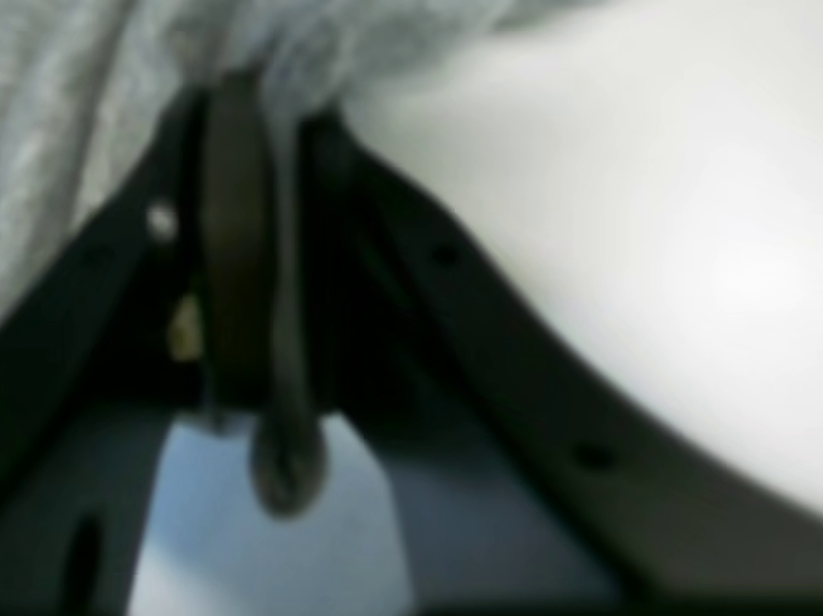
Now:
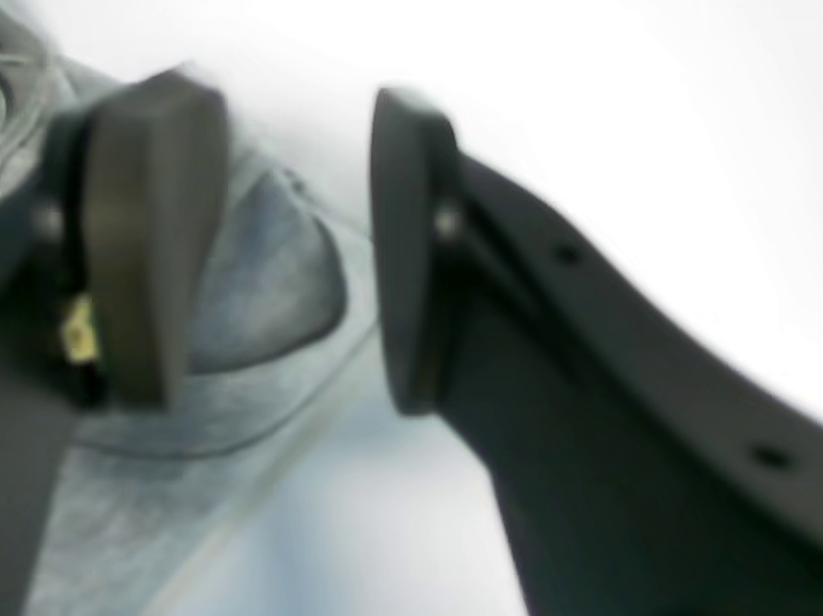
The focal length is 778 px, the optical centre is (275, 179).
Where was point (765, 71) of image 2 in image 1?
out of view
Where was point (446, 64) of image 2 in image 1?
out of view
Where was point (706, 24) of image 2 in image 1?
out of view
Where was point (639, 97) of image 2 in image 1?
out of view
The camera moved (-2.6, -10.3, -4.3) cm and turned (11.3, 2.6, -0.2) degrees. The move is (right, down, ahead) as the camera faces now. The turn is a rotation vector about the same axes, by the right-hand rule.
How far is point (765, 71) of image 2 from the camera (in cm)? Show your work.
Same point in image 1: out of view, so can't triangulate
Depth: about 18.2 cm
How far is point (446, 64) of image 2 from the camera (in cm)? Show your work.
Same point in image 1: out of view, so can't triangulate
Depth: about 21.0 cm
